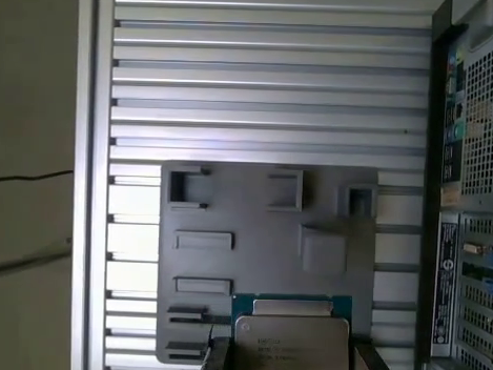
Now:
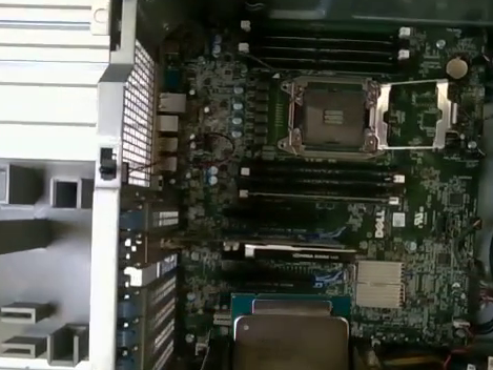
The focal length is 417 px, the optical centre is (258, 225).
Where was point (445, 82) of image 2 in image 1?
out of view
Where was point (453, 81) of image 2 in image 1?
out of view
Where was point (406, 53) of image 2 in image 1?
out of view
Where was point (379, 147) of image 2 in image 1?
out of view
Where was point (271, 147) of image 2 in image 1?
out of view
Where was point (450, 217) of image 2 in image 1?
out of view
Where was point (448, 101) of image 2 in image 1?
out of view
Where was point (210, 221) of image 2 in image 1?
out of view
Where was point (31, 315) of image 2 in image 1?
hidden
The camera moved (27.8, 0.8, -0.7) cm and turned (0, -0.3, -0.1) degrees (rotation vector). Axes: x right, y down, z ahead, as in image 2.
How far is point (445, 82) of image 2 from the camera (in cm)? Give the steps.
In image 1: out of view, so can't triangulate
Depth by eye ≈ 36.4 cm
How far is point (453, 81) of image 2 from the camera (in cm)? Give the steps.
In image 1: out of view, so can't triangulate
Depth by eye ≈ 39.7 cm
